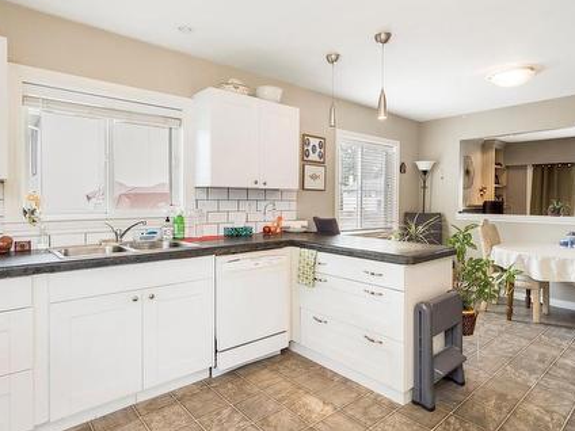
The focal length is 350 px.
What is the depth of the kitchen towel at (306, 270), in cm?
266.4
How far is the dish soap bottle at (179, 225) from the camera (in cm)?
288.7
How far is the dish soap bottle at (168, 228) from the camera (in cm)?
285.5
